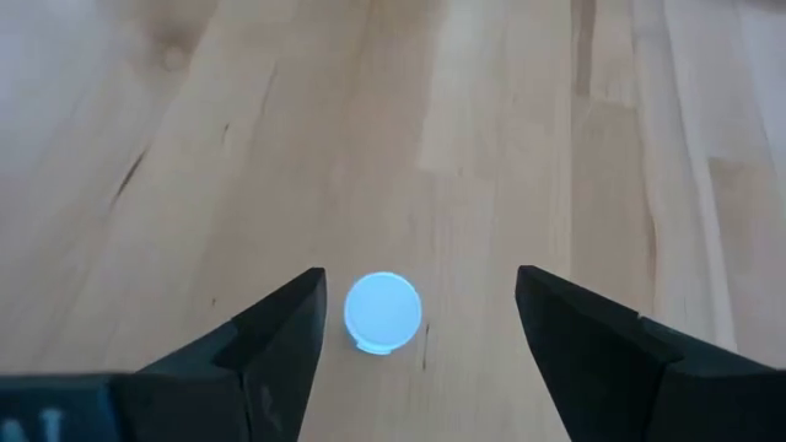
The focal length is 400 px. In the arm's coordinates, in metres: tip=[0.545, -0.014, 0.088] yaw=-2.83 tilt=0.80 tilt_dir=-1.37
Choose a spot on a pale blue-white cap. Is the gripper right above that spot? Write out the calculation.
Pale blue-white cap: pixel (383, 311)
Spot straight below the gripper: (411, 308)
Offset right in the picture: about -0.010 m
Offset up in the picture: about -0.001 m
Picture right, in the arm's axes = (cos(yaw), sin(yaw)) = (cos(-2.83), sin(-2.83)) = (-0.952, -0.307)
Picture up, in the arm's axes = (-sin(yaw), cos(yaw)) = (0.307, -0.952)
Move = offset right * picture right + offset up * picture up = -0.010 * (-0.952, -0.307) + (-0.001) * (0.307, -0.952) = (0.009, 0.004) m
New position = tip + move = (0.545, -0.014) + (0.009, 0.004) = (0.554, -0.010) m
Distance to move = sqrt(0.009^2 + 0.004^2) = 0.010 m
Lined up (within 0.02 m)? 0.010 < 0.02, so yes
